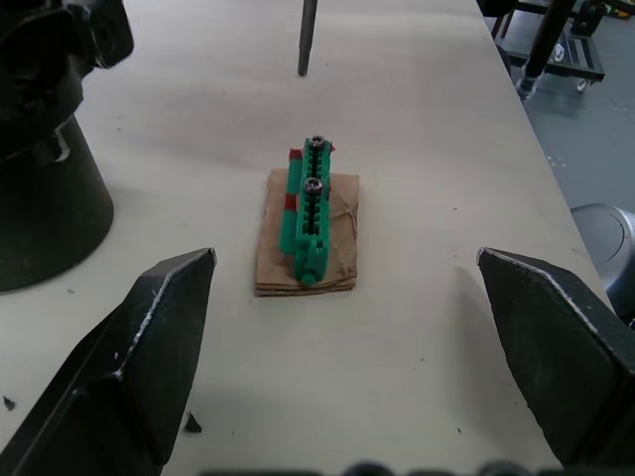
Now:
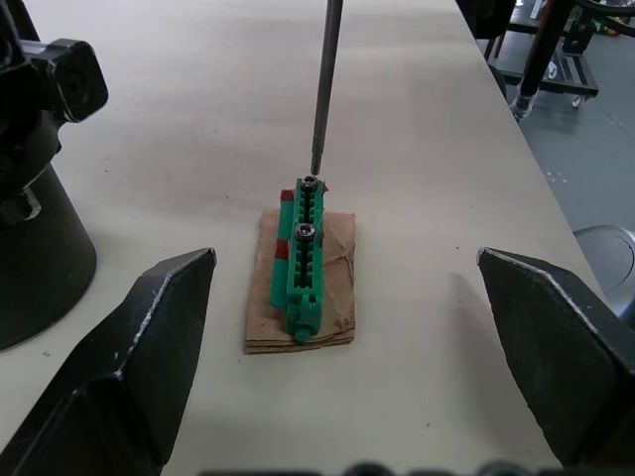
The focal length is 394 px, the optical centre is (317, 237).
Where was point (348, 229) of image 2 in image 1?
[352, 188]
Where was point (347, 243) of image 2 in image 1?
[351, 201]
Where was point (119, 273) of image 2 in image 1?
[135, 222]
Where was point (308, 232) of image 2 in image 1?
[316, 186]
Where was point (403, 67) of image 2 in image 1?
[409, 39]
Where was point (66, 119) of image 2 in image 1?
[98, 65]
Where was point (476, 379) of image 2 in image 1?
[467, 323]
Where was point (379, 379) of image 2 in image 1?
[378, 321]
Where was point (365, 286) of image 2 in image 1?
[367, 240]
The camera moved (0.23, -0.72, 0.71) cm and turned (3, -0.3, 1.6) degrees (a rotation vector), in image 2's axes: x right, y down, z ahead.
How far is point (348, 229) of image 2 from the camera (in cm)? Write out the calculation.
Same point in image 1: (352, 188)
Lens distortion: small
With the camera's turn undone = (352, 188) rotated by (-3, 0.3, -1.6) degrees = (353, 208)
Shift in y = 208 - 229 = -21 px
Pixels from centre = 208 - 237 = -29 px
Depth = (focal length · move down - pixels from centre · move ahead) / shift = (394 · (-0.72) - (-29) · 0.71) / (-21) = (-283.68 - (-20.59)) / (-21) = -263.09 / (-21) = 12.5 cm
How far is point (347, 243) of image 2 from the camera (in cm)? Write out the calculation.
Same point in image 1: (351, 201)
Lens distortion: small
With the camera's turn undone = (351, 201) rotated by (-3, 0.3, -1.6) degrees = (352, 221)
Shift in y = 221 - 243 = -22 px
Pixels from centre = 221 - 237 = -16 px
Depth = (focal length · move down - pixels from centre · move ahead) / shift = (394 · (-0.72) - (-16) · 0.71) / (-22) = (-283.68 - (-11.36)) / (-22) = -272.32 / (-22) = 12.4 cm
